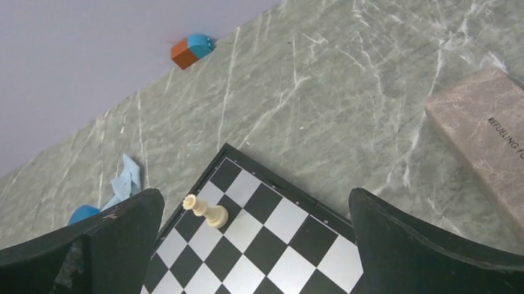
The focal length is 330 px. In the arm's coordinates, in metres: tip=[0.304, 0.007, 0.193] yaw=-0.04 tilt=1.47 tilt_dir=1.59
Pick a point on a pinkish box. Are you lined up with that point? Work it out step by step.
Pinkish box: pixel (512, 162)
Spot straight below the gripper: (365, 276)
Gap right in the picture ≈ 0.128 m
Gap up in the picture ≈ 0.059 m
Picture right, in the arm's axes = (cos(yaw), sin(yaw)) = (cos(-0.04), sin(-0.04)) = (0.999, -0.040)
Picture up, in the arm's axes = (-sin(yaw), cos(yaw)) = (0.040, 0.999)
Move = gap right × picture right + gap up × picture up = 0.128 × (0.999, -0.040) + 0.059 × (0.040, 0.999) = (0.130, 0.054) m
Target = tip + move = (0.304, 0.007) + (0.130, 0.054) = (0.434, 0.061) m
Length of the move = √(0.130² + 0.054²) = 0.141 m
Lined up (within 0.02 m)? 0.141 ≥ 0.02, so no
